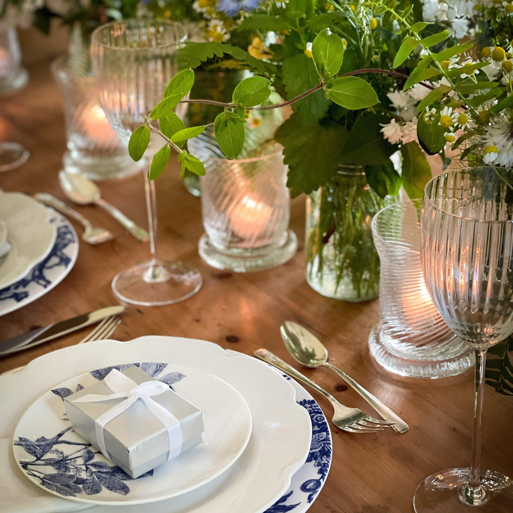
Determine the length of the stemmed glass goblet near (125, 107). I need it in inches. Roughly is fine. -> 9 in
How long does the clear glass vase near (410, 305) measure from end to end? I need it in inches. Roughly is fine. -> 5 in
